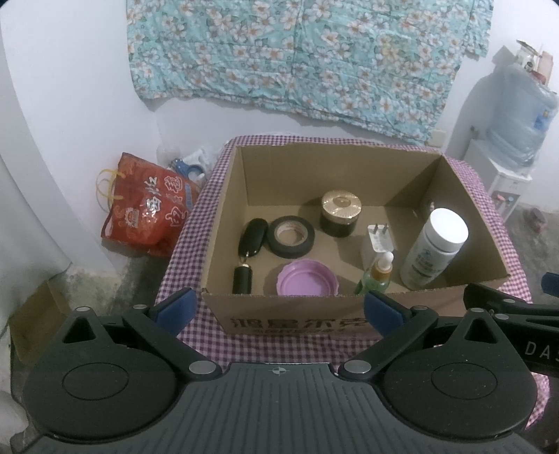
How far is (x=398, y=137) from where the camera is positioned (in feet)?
3.03

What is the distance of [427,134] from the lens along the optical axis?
888mm

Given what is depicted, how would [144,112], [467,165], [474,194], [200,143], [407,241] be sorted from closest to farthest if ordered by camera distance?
[407,241] < [474,194] < [467,165] < [144,112] < [200,143]

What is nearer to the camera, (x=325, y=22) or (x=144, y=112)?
(x=325, y=22)

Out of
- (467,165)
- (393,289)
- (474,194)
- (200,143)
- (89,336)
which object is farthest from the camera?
(200,143)

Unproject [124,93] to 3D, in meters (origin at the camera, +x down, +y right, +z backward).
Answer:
(-0.500, -0.569, -0.736)

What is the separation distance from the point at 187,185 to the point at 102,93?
1.513ft

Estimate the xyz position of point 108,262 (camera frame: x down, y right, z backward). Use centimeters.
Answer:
(11.5, -60.4, -77.6)

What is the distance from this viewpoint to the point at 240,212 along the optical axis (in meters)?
0.35

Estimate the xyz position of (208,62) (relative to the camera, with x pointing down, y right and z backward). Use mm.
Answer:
(-600, -259, -774)

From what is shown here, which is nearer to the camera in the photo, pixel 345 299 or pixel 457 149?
pixel 345 299

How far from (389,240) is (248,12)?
32.33 inches

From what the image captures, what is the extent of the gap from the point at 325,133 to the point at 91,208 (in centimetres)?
89.1

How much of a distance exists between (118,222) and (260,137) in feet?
1.41

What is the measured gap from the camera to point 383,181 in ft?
1.19

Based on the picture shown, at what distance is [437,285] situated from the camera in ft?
1.00

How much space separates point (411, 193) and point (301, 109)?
667 mm

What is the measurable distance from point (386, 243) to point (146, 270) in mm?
851

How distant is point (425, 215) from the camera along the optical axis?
0.38 m

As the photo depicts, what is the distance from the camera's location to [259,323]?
0.793 feet

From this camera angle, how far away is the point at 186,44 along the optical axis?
71.7cm

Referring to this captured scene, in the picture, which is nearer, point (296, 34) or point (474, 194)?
point (474, 194)

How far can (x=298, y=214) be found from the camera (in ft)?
1.28
